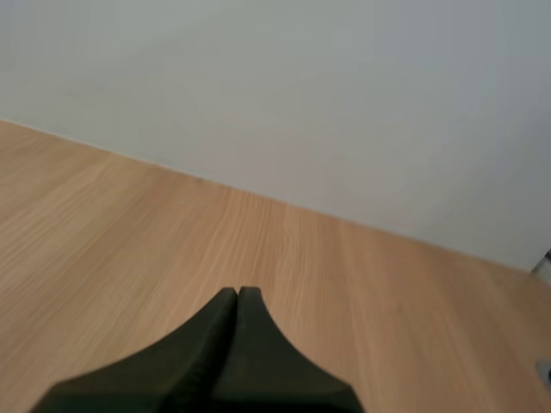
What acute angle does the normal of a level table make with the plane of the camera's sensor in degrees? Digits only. 30
